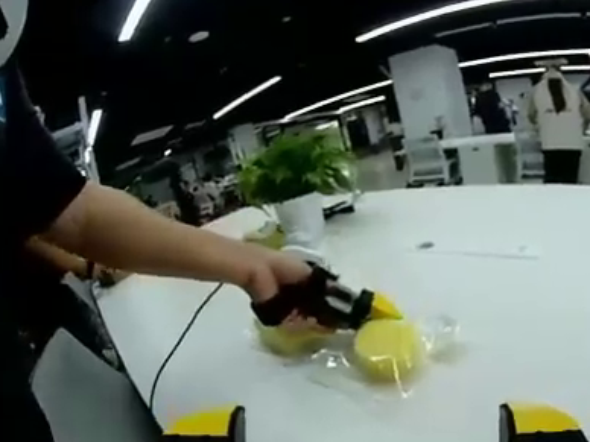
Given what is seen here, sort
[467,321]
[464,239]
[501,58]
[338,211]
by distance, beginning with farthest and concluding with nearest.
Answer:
[501,58] → [338,211] → [464,239] → [467,321]

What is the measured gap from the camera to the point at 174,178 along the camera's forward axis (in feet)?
17.905

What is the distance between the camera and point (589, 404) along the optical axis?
15.8 cm

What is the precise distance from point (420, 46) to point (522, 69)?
2.003 metres

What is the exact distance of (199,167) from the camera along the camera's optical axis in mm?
5507

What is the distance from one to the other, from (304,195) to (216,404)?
67.4cm

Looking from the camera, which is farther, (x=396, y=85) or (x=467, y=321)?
(x=396, y=85)

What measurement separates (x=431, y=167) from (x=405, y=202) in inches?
103.82

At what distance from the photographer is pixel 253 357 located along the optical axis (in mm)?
449

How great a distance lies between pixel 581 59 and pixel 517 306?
6645 mm

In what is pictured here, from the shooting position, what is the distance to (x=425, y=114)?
5.105 m

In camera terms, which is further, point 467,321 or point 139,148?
point 139,148

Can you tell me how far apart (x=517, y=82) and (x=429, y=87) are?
1776 millimetres

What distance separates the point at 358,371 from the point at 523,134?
303.2 cm

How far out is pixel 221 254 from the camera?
36.8 cm

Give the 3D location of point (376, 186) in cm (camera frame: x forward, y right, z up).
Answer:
(529.1, 134.9, 60.7)

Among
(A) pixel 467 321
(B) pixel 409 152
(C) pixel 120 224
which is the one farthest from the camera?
(B) pixel 409 152

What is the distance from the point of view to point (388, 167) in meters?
5.370

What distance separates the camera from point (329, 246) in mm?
842

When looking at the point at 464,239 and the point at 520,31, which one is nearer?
the point at 464,239

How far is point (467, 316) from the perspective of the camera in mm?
366

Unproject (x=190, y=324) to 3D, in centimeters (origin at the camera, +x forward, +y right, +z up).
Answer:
(64.4, -23.2, -21.0)

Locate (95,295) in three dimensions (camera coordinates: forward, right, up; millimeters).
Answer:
(1318, -995, -303)
